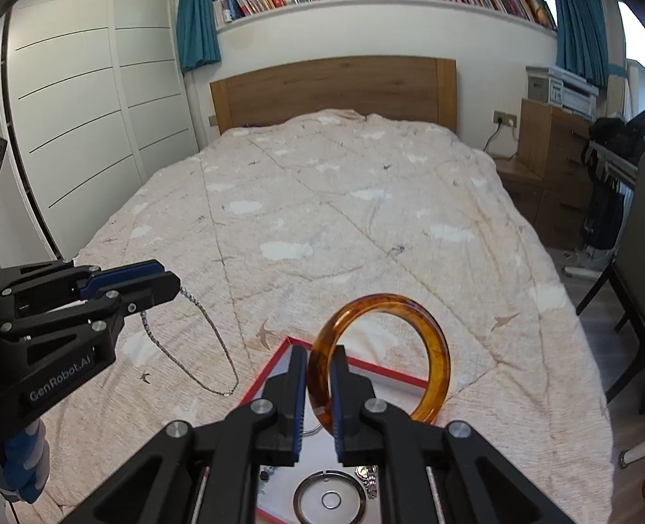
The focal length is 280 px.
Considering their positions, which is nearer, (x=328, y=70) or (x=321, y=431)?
(x=321, y=431)

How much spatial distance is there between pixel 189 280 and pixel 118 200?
1192 millimetres

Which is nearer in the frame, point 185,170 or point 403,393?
point 403,393

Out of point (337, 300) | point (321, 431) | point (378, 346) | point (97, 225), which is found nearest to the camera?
point (321, 431)

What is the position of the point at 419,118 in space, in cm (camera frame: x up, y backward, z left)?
(86.0, -140.6, -57.0)

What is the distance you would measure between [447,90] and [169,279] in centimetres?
171.0

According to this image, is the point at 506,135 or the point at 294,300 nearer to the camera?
the point at 294,300

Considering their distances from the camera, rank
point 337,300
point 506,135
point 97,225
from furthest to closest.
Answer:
1. point 506,135
2. point 97,225
3. point 337,300

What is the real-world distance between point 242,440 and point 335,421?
0.029 m

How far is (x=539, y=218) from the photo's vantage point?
1.206 meters

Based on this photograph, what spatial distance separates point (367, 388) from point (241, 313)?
0.370 m

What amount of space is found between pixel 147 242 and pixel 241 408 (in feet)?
2.525

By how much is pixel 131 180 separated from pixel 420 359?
1.700m

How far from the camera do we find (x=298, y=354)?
0.356 feet

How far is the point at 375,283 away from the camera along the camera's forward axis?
46.3cm

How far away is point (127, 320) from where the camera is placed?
432mm

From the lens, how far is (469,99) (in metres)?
1.281

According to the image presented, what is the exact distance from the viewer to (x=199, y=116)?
5.759 feet

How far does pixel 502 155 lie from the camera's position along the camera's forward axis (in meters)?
1.419

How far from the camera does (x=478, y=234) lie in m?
0.545

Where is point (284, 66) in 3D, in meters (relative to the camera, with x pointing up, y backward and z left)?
(1.229, -1.388, 0.230)

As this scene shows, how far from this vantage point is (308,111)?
1.540 m

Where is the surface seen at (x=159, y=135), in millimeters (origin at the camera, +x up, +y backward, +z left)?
(858, -1453, 1069)
